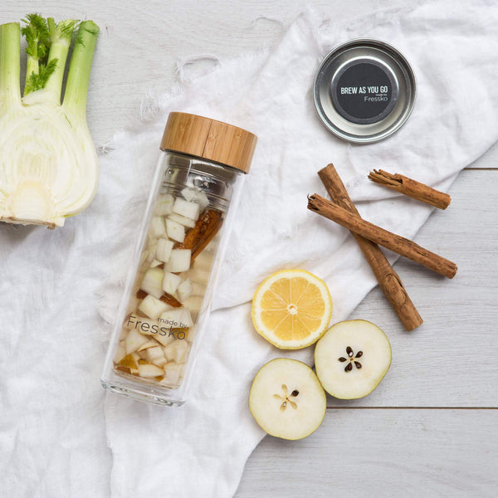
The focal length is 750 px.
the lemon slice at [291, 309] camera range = 0.55 m
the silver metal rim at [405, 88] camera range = 0.56 m
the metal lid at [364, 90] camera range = 0.56 m
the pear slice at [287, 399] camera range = 0.55 m
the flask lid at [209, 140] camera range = 0.50 m
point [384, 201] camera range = 0.56 m
